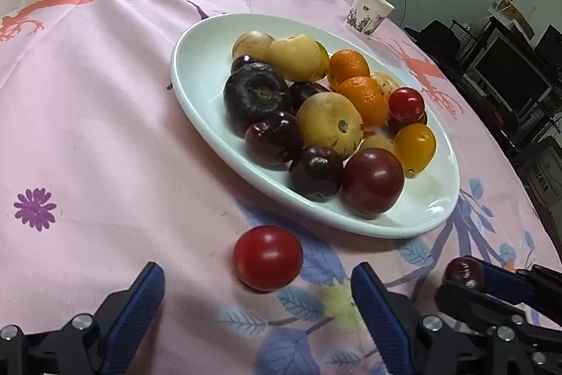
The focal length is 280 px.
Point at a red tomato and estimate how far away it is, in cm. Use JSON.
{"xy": [268, 258], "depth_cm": 11.7}
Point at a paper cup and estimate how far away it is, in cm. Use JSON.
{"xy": [368, 10], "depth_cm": 38.5}
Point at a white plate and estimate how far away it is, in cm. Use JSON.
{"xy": [201, 81], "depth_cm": 19.0}
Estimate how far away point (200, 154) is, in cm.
16.7
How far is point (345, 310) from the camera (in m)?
0.137
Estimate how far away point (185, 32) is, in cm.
18.5
